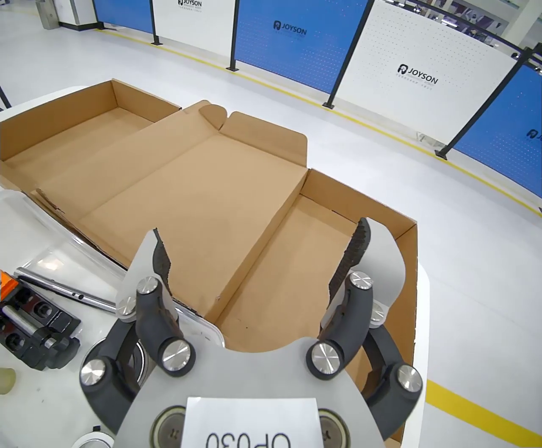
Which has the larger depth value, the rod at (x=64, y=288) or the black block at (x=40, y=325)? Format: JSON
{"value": "rod"}
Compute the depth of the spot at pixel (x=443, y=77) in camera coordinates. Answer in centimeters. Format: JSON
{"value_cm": 170.9}
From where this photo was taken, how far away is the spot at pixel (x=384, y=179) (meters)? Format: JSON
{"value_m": 1.698}
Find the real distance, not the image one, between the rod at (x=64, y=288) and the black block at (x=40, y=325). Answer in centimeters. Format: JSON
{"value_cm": 5.0}
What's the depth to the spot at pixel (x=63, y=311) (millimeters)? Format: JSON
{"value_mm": 224}
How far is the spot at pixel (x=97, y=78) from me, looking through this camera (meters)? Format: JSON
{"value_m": 1.984}
